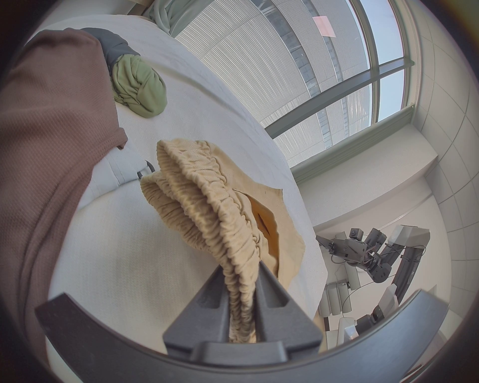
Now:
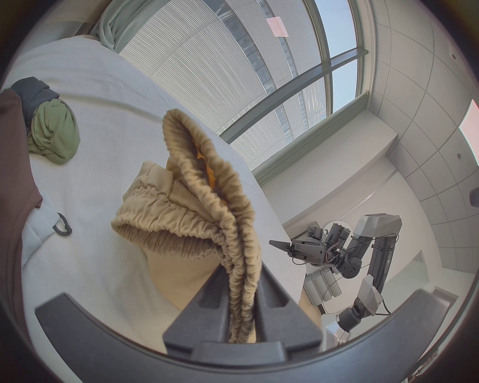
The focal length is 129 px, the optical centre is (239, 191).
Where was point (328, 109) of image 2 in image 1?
[374, 117]
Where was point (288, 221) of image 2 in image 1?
[319, 225]
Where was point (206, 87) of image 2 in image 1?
[255, 81]
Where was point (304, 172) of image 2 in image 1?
[340, 179]
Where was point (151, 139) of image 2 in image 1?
[219, 120]
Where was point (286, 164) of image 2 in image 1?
[323, 168]
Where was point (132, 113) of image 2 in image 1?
[201, 94]
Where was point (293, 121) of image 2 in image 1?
[335, 125]
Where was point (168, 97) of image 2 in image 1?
[221, 87]
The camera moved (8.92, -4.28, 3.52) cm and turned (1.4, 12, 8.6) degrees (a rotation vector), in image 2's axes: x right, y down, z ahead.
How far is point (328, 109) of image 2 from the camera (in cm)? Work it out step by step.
In image 1: (374, 117)
Lens distortion: too large to triangulate
Depth ≈ 163.0 cm
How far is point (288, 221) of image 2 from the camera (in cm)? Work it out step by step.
In image 1: (319, 225)
Lens distortion: too large to triangulate
Depth ≈ 196.4 cm
